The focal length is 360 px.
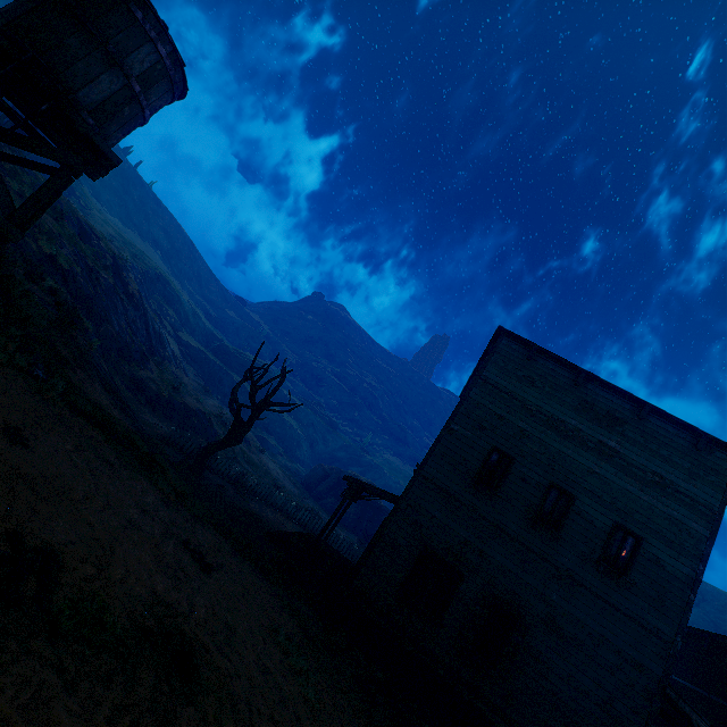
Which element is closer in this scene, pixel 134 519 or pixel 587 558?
pixel 134 519

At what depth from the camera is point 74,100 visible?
6918mm

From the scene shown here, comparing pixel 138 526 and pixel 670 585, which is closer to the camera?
pixel 138 526

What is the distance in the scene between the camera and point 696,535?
34.8 ft

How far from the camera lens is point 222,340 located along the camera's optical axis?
66.9 meters

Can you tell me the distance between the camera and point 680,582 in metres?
10.2

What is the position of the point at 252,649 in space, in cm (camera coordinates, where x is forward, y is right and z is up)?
(520, -158, -409)

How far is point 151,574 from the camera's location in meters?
4.56

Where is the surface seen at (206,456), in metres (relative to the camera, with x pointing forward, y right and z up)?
(15.85, -6.86, -4.04)

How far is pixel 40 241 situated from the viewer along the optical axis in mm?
16547

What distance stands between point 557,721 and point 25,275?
67.6 feet

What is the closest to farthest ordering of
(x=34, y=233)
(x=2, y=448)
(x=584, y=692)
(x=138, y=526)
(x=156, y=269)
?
(x=2, y=448) → (x=138, y=526) → (x=584, y=692) → (x=34, y=233) → (x=156, y=269)

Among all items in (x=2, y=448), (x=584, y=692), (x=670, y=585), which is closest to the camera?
(x=2, y=448)

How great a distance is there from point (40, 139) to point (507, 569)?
53.3 ft

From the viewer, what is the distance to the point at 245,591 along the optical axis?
275 inches

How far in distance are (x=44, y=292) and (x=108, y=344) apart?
26.8ft

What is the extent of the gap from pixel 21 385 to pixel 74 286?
618 inches

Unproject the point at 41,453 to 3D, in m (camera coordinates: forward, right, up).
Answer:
(4.78, -4.23, -1.19)

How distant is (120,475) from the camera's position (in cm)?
643

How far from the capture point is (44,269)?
16.3 m

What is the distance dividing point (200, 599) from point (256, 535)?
935 cm

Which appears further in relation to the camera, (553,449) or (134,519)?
(553,449)

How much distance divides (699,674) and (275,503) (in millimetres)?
19807
